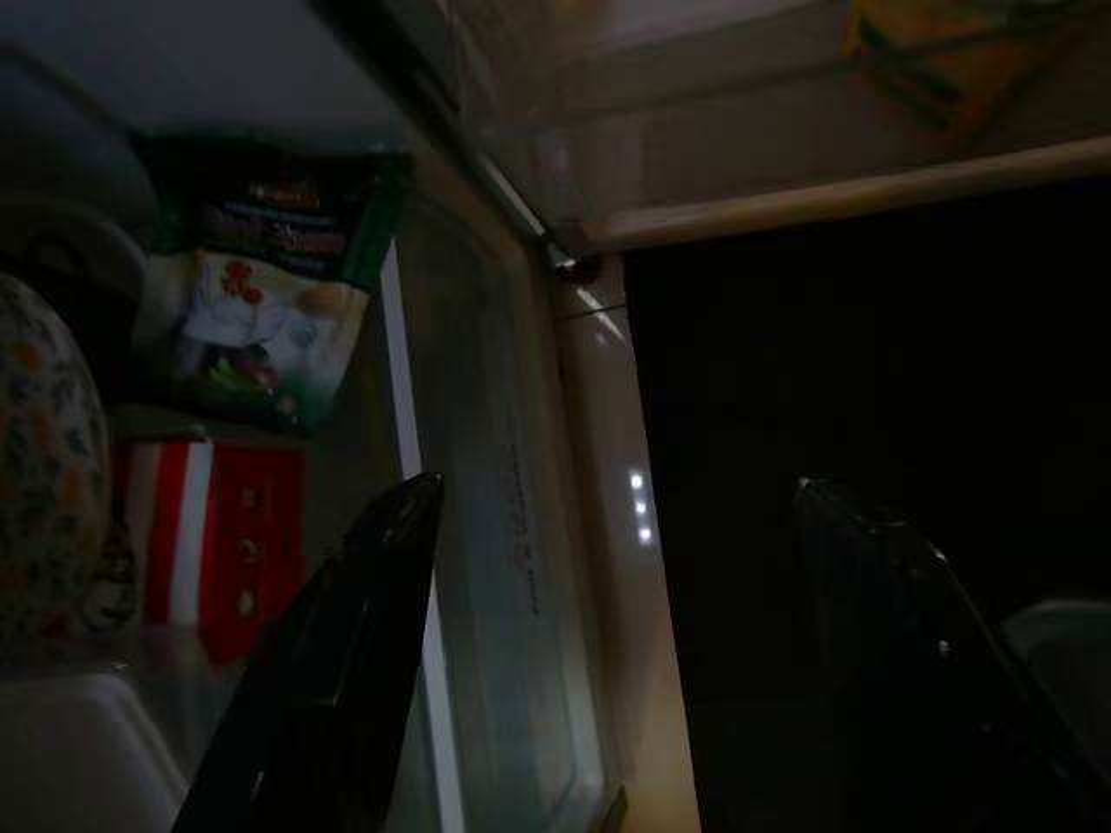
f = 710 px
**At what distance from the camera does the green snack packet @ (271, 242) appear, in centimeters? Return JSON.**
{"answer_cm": 40.0}

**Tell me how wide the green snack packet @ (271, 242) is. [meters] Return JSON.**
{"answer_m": 0.128}

